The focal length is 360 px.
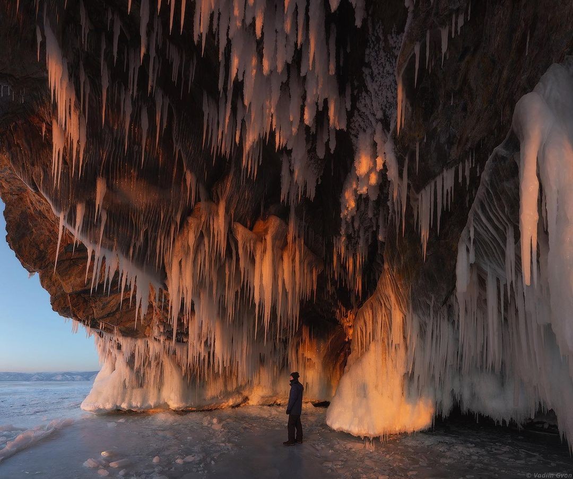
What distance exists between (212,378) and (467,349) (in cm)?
754

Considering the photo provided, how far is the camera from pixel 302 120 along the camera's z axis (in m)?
5.50

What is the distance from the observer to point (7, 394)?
66.6 ft

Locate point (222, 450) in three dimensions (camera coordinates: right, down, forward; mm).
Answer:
(-1065, 3516, 5984)

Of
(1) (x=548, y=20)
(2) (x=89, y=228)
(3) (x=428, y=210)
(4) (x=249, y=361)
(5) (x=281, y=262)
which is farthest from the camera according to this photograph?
(4) (x=249, y=361)

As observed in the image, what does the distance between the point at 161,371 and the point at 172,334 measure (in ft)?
5.51

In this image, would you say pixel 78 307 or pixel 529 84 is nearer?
pixel 529 84

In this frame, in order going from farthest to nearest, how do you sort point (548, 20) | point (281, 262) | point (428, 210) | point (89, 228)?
1. point (281, 262)
2. point (89, 228)
3. point (428, 210)
4. point (548, 20)

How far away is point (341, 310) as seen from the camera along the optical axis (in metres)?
10.8

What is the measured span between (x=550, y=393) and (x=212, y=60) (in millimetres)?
5857

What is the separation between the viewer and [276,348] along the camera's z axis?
1141 centimetres

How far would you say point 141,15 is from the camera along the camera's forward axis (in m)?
3.99

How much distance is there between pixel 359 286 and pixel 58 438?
721 cm

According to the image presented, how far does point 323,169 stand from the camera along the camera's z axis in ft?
21.7

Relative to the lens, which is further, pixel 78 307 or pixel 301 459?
pixel 78 307

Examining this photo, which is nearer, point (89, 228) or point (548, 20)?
point (548, 20)

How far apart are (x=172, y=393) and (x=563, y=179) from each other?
1070cm

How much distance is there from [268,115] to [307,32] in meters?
1.12

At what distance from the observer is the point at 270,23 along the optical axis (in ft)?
13.4

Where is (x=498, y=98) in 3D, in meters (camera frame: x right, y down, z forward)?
(2.18, -1.45, 3.69)

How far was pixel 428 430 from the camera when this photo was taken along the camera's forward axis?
832 cm

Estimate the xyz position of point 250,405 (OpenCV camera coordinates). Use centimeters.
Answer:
(-121, 549, 1192)

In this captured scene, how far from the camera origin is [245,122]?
5.11m
